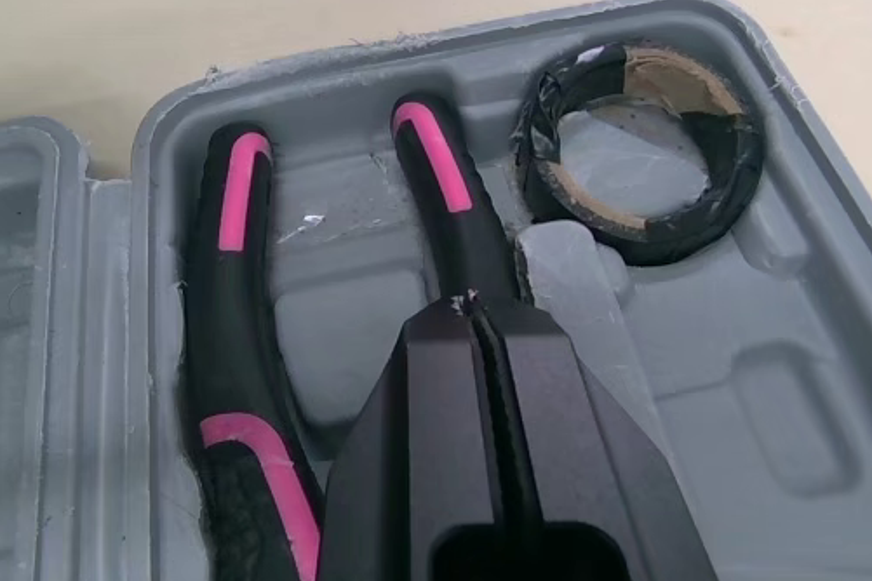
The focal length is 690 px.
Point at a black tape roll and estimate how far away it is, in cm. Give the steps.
Position in the image: (636, 157)
Edges: (527, 97), (747, 203)
Apparent size = sqrt((747 - 527)^2 + (203 - 97)^2) = 244 px
Physical size: about 4.4 cm
Distance = focal length * physical size / apparent size = 690 * 4.4 / 244 = 12.4 cm
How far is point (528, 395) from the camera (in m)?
0.067
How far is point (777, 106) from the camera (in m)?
0.126
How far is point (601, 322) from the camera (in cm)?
11.1
